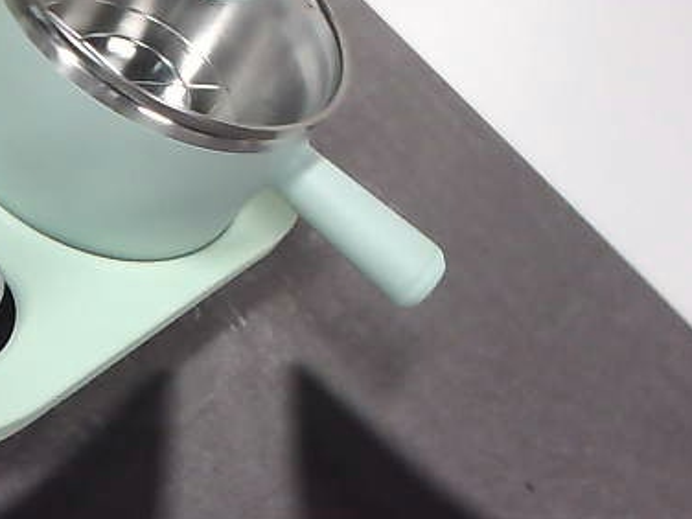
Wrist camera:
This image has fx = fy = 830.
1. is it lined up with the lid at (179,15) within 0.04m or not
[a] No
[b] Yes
b
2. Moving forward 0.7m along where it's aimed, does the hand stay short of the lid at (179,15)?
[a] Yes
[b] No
b
